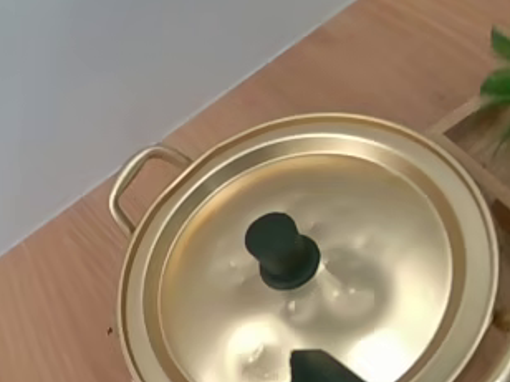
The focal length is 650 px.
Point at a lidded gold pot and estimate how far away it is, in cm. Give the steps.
Pixel: (138, 321)
Edge pixels: (122, 347), (490, 215)
Apparent size = √((490 − 122)² + (347 − 215)²) = 391 px
Actual size ≈ 16.8 cm
Distance from the camera = focal length × actual size ÷ apparent size = 650 × 16.8 ÷ 391 = 27.9 cm
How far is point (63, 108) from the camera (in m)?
0.426
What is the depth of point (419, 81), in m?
0.403
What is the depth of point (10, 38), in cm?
38.0
